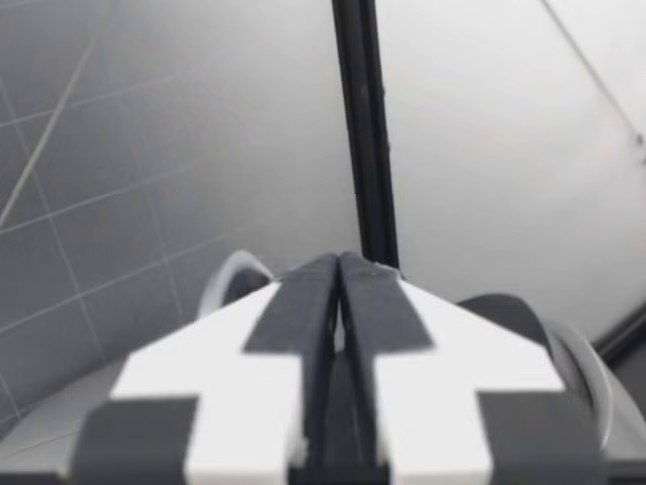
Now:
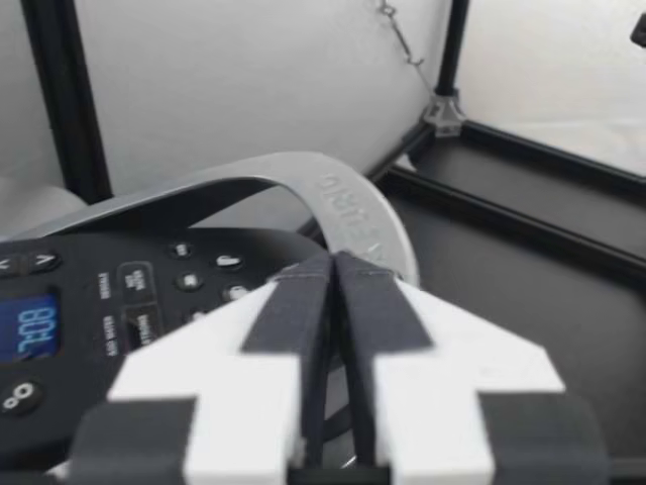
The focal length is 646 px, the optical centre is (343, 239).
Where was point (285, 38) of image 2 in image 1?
[555, 201]
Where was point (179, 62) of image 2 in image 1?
[465, 227]
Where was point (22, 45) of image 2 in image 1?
[356, 224]
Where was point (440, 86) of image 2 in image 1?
out of view
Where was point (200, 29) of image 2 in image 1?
[484, 201]
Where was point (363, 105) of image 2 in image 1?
[630, 253]
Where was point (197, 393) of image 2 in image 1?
on the gripper
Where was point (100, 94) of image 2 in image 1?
[405, 256]
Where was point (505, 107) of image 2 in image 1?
out of view
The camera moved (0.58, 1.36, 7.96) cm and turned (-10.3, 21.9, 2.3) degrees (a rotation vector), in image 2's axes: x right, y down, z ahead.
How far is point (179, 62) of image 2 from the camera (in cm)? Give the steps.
Same point in image 1: (465, 227)
Lens distortion: small
Without the rotation = (465, 227) rotated by (10.3, -21.9, -2.3) degrees = (211, 108)
Disparity in y = 108 - 62 = 46 px
Pixels from centre = 108 - 239 = -131 px
Depth = (focal length · move down - pixels from centre · move ahead) / disparity = (646 · 1.36 - (-131) · 7.96) / 46 = (878.56 - (-1042.76)) / 46 = 1921.32 / 46 = 41.8 cm
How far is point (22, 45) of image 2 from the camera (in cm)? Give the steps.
Same point in image 1: (356, 224)
Lens distortion: small
Without the rotation = (356, 224) rotated by (10.3, -21.9, -2.3) degrees = (92, 104)
Disparity in x = 92 - 22 = 70 px
Pixels from centre = 92 - 343 = -251 px
Depth = (focal length · move right - pixels from centre · move ahead) / disparity = (646 · 0.58 - (-251) · 7.96) / 70 = (374.68 - (-1997.96)) / 70 = 2372.64 / 70 = 33.9 cm
